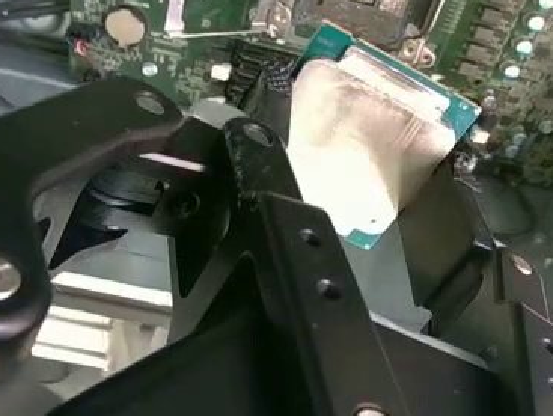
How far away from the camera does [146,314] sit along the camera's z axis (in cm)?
23.4

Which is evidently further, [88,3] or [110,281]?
[88,3]

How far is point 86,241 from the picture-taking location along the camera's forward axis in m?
0.099

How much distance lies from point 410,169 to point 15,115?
9.4 cm

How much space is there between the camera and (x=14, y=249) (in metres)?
0.067

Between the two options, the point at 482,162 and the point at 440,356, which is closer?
the point at 440,356

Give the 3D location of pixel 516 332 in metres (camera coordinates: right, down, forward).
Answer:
(0.038, 0.020, 0.092)

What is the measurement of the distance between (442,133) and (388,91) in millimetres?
18

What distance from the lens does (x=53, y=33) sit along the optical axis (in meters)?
0.344

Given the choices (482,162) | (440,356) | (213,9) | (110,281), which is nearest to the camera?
(440,356)

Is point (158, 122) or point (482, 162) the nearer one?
point (158, 122)

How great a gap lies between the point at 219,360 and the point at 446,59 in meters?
0.281

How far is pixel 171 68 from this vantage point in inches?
13.12

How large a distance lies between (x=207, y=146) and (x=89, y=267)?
13.5 centimetres

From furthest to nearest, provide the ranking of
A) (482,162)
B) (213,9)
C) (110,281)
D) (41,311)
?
(482,162), (213,9), (110,281), (41,311)

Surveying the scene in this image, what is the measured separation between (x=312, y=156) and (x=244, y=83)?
193 mm

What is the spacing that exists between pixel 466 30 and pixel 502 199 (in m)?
0.102

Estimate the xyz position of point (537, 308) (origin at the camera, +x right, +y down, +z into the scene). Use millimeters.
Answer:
(46, 18, 104)

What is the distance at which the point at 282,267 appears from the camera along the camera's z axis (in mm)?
79

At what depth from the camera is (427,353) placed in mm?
87

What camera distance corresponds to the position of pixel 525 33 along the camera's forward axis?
0.991 feet

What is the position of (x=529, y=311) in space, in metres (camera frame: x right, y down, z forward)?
(0.043, 0.017, 0.099)

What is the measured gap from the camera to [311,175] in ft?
0.492
